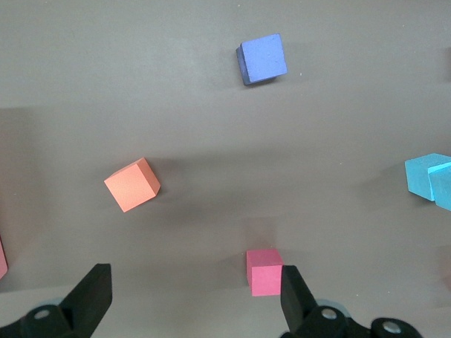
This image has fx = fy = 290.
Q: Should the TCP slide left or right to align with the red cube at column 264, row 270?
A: Right
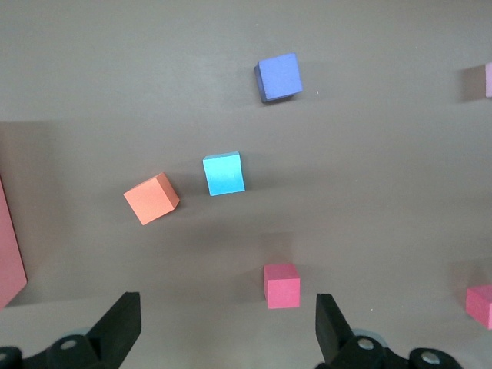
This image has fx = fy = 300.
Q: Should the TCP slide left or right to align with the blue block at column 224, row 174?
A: Left
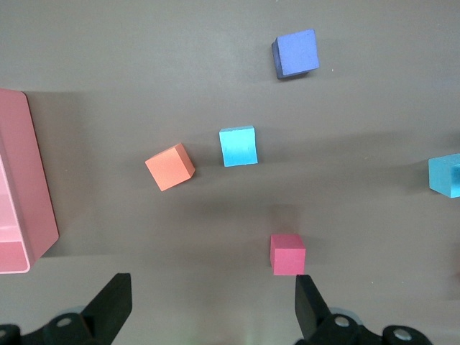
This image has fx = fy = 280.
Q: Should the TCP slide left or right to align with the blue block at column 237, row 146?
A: Right
